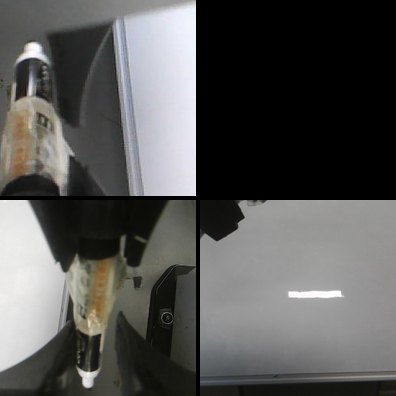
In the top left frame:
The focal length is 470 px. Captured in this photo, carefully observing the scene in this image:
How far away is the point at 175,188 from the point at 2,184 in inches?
14.29

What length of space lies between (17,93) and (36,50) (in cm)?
3.7

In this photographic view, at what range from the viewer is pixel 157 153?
0.471 m

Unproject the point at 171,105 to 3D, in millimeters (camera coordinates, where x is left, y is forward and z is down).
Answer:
(-69, 465, 7)

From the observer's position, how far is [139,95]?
19.65 inches

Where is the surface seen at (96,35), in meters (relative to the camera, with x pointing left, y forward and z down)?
(0.000, 0.137, -0.018)

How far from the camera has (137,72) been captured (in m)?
0.504

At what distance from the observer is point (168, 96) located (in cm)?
47.1

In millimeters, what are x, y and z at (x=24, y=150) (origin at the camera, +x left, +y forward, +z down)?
(18, 116, 13)

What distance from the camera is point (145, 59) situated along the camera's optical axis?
19.62 inches

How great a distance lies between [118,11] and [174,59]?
0.395 m

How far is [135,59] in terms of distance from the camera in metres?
0.509

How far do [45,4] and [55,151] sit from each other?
0.172ft

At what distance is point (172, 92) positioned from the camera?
18.36 inches

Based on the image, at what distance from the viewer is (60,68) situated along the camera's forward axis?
148 millimetres

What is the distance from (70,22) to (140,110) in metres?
0.417

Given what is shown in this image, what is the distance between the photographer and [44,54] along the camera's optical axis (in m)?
0.188
